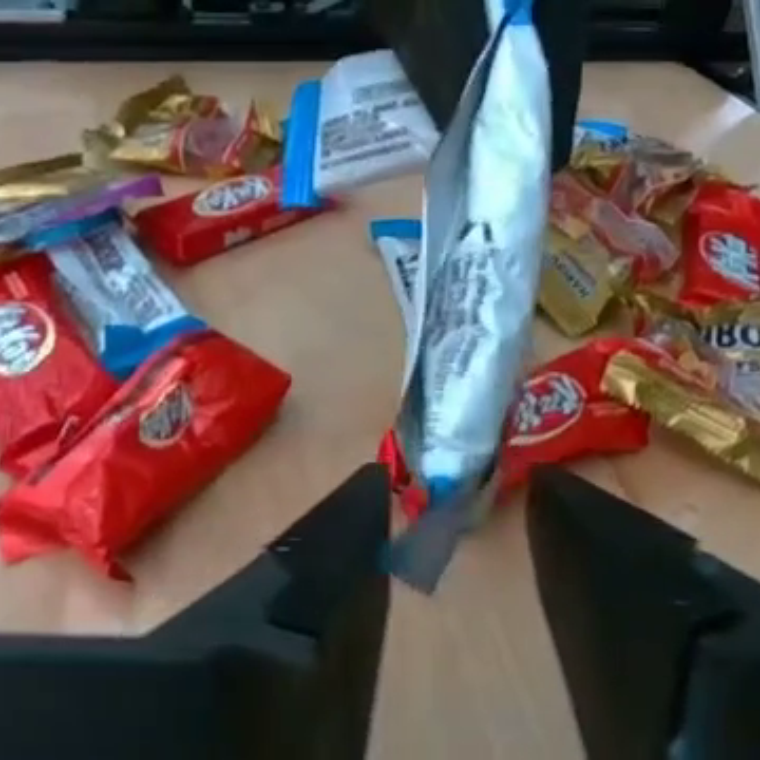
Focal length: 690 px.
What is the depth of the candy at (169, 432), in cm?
16.8
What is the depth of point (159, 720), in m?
0.036
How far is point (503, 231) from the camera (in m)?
0.092
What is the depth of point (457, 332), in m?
0.087
